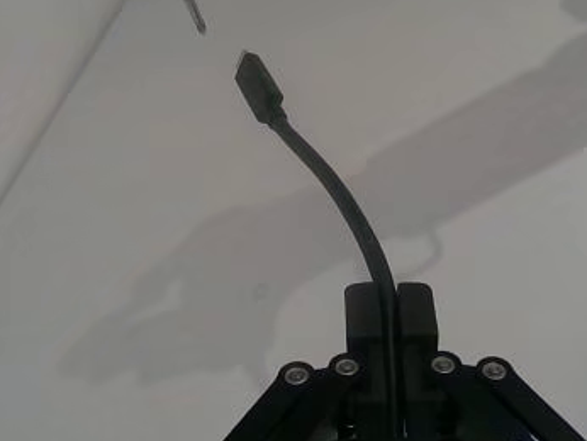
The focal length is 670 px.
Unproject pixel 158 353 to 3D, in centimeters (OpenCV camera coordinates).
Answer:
(-7.6, 7.6, 38.9)

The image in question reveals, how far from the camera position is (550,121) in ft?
1.241

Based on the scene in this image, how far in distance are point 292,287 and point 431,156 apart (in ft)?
0.380

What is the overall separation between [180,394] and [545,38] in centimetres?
31.6

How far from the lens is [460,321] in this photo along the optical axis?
31.8cm

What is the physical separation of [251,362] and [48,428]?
0.405ft

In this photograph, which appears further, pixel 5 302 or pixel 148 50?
pixel 148 50

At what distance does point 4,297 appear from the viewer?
0.482m

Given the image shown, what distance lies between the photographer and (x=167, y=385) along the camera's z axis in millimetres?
370

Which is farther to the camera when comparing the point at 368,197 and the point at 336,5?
the point at 336,5

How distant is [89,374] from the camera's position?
40.0 cm

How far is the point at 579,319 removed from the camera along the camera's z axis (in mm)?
293

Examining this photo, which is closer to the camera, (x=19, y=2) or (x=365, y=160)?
(x=365, y=160)

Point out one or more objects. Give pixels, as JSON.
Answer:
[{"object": "cable", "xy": [335, 185]}]

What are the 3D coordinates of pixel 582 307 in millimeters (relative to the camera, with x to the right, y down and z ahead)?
(133, 40, 296)

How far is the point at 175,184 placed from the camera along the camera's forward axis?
0.499 metres

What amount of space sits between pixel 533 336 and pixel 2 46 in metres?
0.506

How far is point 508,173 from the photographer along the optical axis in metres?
0.367
